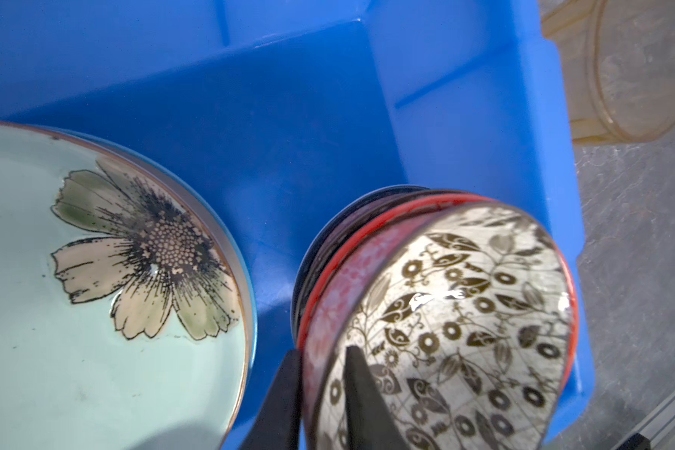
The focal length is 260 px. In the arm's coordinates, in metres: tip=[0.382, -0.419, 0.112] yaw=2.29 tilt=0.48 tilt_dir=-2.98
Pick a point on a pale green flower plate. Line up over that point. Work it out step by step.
Pale green flower plate: pixel (27, 270)
Going straight down, the gripper lands at: (282, 287)
Offset right in the image ≈ -0.122 m
Offset up in the image ≈ 0.027 m
Image right, in the arm's axes = (cos(yaw), sin(yaw)) = (cos(2.29), sin(2.29)) = (-0.659, 0.752)
Image up, in the arm's axes = (-sin(yaw), cos(yaw)) = (-0.752, -0.659)
Move = offset right * image right + offset up * image up = -0.122 * (-0.659, 0.752) + 0.027 * (-0.752, -0.659) = (0.060, -0.110) m
Goal = tip + move = (0.382, -0.419) + (0.060, -0.110) = (0.442, -0.529) m
Distance to move = sqrt(0.060^2 + (-0.110)^2) = 0.125 m
Lined up before moving (within 0.02 m)? 0.125 >= 0.02, so no
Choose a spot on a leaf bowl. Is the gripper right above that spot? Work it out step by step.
Leaf bowl: pixel (462, 308)
Going straight down, the gripper lands at: (282, 287)
Offset right in the image ≈ 0.079 m
Offset up in the image ≈ 0.007 m (measured in the arm's xy plane; from this camera angle, the point appears below the landing spot)
Image right, in the arm's axes = (cos(yaw), sin(yaw)) = (cos(2.29), sin(2.29)) = (-0.659, 0.752)
Image up, in the arm's axes = (-sin(yaw), cos(yaw)) = (-0.752, -0.659)
Move = offset right * image right + offset up * image up = 0.079 * (-0.659, 0.752) + 0.007 * (-0.752, -0.659) = (-0.057, 0.055) m
Goal = tip + move = (0.382, -0.419) + (-0.057, 0.055) = (0.325, -0.364) m
Distance to move = sqrt((-0.057)^2 + 0.055^2) = 0.079 m
Lined up (within 0.02 m)? 0.079 >= 0.02, so no
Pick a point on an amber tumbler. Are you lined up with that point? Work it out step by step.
Amber tumbler: pixel (621, 64)
Going straight down, the gripper lands at: (282, 287)
Offset right in the image ≈ 0.149 m
Offset up in the image ≈ 0.117 m
Image right, in the arm's axes = (cos(yaw), sin(yaw)) = (cos(2.29), sin(2.29)) = (-0.659, 0.752)
Image up, in the arm's axes = (-sin(yaw), cos(yaw)) = (-0.752, -0.659)
Move = offset right * image right + offset up * image up = 0.149 * (-0.659, 0.752) + 0.117 * (-0.752, -0.659) = (-0.186, 0.035) m
Goal = tip + move = (0.382, -0.419) + (-0.186, 0.035) = (0.196, -0.384) m
Distance to move = sqrt((-0.186)^2 + 0.035^2) = 0.189 m
Lined up (within 0.02 m)? 0.189 >= 0.02, so no
